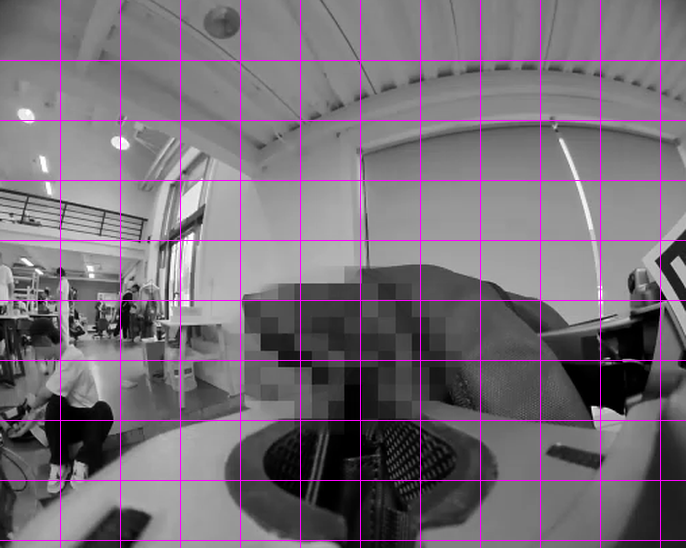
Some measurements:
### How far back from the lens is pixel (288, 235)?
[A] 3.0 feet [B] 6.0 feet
B

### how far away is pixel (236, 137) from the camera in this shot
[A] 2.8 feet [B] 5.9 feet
B

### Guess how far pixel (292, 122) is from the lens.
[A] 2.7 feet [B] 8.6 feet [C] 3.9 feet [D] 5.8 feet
D

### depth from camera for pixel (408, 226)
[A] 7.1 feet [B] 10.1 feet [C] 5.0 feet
C

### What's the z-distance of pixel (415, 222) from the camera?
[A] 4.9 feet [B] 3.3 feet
A

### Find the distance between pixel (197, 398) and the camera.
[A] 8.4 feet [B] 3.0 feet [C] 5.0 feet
C

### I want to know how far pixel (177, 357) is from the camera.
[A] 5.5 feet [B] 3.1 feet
A

